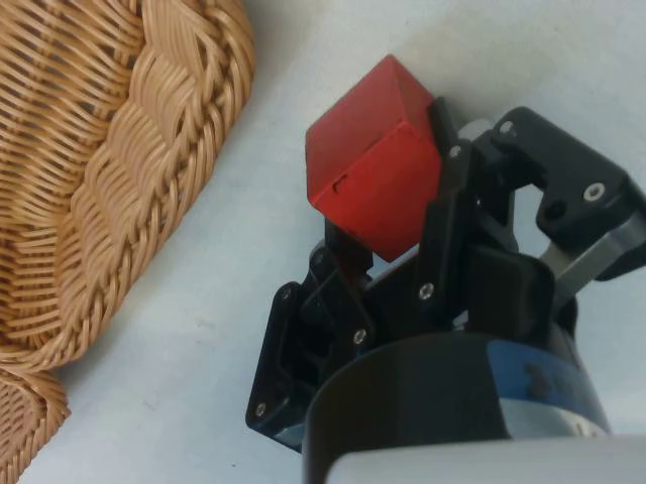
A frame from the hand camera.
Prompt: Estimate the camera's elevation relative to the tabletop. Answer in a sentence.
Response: The camera is 23.0 centimeters above the tabletop.

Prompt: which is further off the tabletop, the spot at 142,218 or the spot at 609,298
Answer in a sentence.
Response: Of the spot at 142,218 and the spot at 609,298, the spot at 142,218 is higher.

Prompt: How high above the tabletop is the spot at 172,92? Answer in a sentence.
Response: Measured up from the tabletop, the spot at 172,92 is at 4.3 centimeters.

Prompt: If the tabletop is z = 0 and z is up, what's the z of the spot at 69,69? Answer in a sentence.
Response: Measured up from the tabletop, the spot at 69,69 is at 1.8 centimeters.

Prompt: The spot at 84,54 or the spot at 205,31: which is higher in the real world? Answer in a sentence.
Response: The one that's higher is the spot at 205,31.

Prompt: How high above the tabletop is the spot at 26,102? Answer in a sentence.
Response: The spot at 26,102 is 2.1 centimeters above the tabletop.

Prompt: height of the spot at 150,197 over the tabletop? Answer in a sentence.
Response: The spot at 150,197 is 6.3 centimeters above the tabletop.

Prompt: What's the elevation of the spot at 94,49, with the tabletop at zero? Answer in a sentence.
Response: The spot at 94,49 is 1.9 centimeters above the tabletop.

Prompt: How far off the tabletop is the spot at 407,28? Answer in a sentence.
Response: Relative to the tabletop, the height of the spot at 407,28 is 0.0 centimeters.

